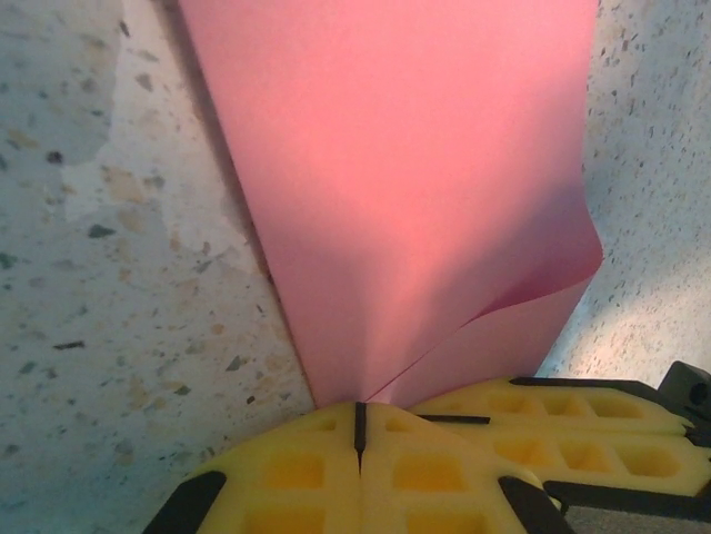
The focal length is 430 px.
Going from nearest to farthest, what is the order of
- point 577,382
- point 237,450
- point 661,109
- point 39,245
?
point 39,245
point 237,450
point 577,382
point 661,109

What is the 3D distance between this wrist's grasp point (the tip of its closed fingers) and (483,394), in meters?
0.036

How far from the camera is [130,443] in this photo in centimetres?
6.4

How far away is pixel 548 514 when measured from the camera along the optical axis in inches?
2.12

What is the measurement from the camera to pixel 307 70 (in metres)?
0.060

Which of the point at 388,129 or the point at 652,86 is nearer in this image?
the point at 388,129

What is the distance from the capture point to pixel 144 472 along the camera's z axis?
2.63 inches

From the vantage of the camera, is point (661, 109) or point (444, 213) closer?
point (444, 213)

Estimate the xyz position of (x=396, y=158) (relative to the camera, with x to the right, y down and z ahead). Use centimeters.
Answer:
(0.7, -1.9, 7.6)

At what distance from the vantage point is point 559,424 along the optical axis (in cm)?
9.6

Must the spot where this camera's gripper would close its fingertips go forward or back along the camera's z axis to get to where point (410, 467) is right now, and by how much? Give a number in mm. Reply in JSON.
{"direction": "back", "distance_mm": 23}

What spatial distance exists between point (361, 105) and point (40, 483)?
0.070m

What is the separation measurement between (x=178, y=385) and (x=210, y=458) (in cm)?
1.7

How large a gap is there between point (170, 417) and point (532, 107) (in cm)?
9.5

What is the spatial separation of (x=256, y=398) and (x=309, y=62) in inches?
2.17

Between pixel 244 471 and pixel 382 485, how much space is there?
20 mm

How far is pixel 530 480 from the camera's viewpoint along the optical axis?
0.061 metres

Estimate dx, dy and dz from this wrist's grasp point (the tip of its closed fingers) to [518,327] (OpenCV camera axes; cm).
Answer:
(4.5, -1.7, 2.9)

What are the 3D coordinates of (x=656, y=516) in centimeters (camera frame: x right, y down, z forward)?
(4.8, 4.0, 6.9)

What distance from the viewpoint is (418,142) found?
0.256 ft

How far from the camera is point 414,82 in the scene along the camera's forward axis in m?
0.073

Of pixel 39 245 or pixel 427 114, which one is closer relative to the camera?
pixel 39 245

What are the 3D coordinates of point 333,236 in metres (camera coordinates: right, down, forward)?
(-0.004, -0.005, 0.073)

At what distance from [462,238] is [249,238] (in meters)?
0.050

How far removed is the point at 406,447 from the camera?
70 millimetres

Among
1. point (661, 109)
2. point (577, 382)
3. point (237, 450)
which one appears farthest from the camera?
point (661, 109)

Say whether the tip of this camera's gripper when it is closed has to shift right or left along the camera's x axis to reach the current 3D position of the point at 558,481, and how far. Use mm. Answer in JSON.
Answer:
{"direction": "right", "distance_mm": 36}
